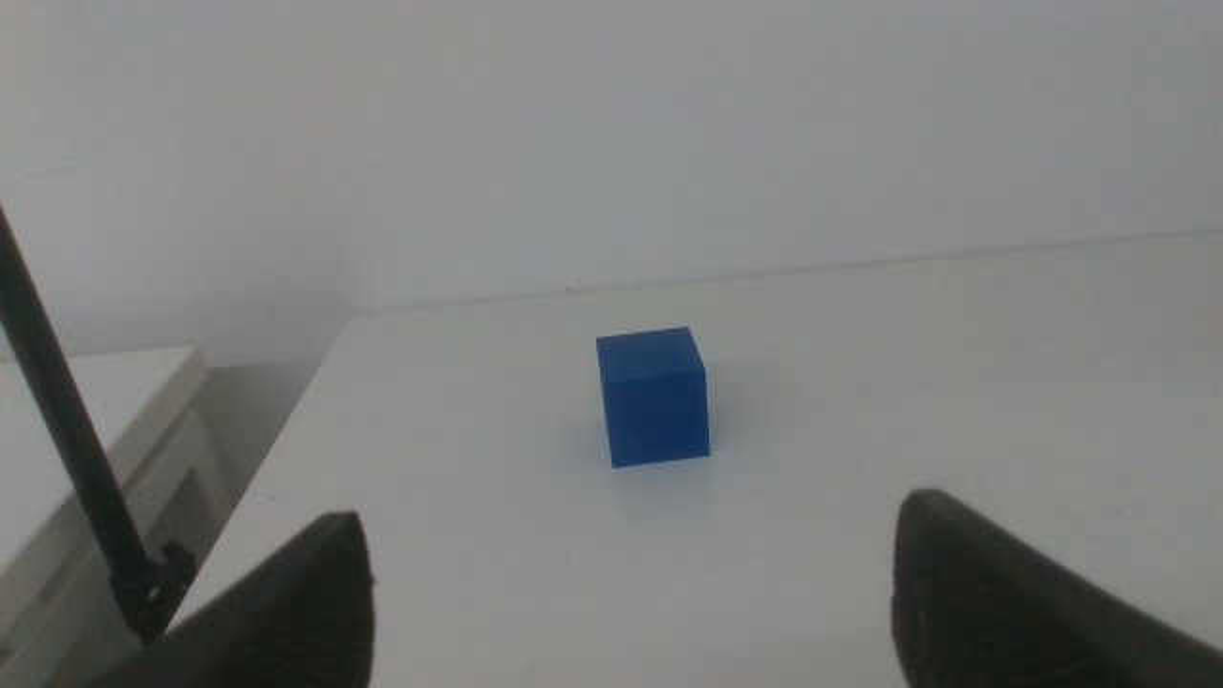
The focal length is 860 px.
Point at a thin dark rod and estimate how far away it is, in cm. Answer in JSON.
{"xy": [69, 440], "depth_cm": 41.0}
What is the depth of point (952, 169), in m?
0.614
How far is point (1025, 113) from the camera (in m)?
0.599
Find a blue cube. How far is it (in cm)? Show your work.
Position in the image: (652, 398)
Edges: (647, 331), (663, 462)
Size in the image = sqrt((663 - 647)^2 + (462 - 331)^2) = 132 px
Actual size: about 6.8 cm
Distance from the camera = focal length * actual size / size in the image = 860 * 6.8 / 132 = 44.3 cm
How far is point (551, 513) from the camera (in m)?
0.418
